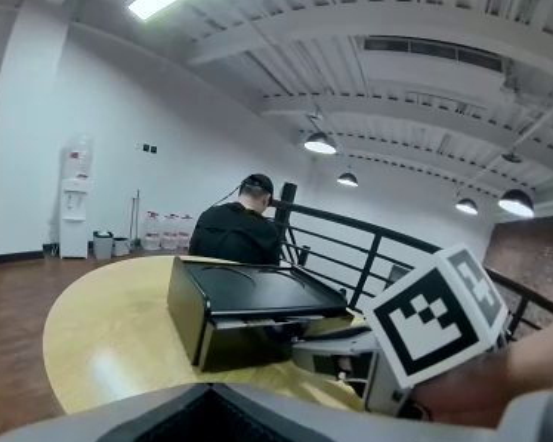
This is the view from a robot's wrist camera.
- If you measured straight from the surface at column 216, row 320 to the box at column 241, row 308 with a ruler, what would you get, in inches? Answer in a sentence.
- The direct distance between the surface at column 216, row 320 and the box at column 241, row 308 works out to 1.4 in.
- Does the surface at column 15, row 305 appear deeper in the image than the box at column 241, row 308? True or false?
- true
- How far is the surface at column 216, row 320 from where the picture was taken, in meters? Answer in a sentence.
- The depth of the surface at column 216, row 320 is 0.201 m.
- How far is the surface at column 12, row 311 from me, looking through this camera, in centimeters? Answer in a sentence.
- The z-distance from the camera to the surface at column 12, row 311 is 69.8 cm.
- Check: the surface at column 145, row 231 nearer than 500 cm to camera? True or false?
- true
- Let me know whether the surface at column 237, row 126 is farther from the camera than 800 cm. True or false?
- false
